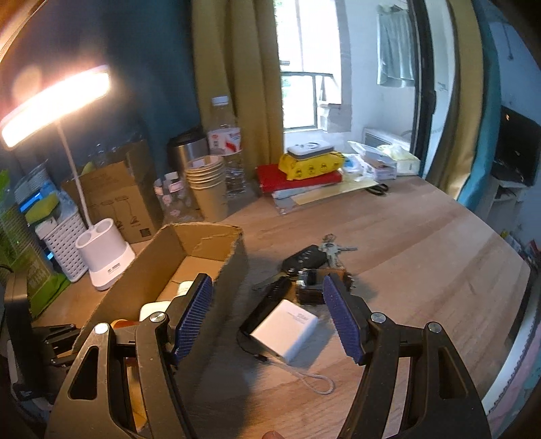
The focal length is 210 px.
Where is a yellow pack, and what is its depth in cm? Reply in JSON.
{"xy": [297, 170], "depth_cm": 40.8}
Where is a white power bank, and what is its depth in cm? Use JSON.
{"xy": [286, 328], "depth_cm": 18.8}
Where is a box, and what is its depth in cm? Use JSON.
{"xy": [119, 191], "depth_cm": 29.8}
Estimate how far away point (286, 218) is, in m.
0.386
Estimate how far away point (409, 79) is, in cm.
103.9
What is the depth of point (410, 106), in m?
1.549
